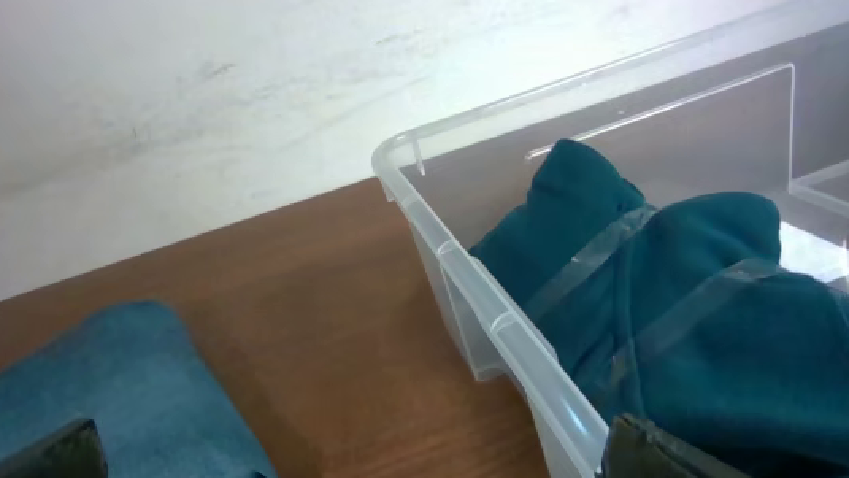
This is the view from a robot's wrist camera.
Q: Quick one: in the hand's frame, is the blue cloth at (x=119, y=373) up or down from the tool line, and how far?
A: 0.139 m down
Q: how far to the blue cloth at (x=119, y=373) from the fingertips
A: 0.285 m
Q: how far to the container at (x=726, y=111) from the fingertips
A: 0.370 m
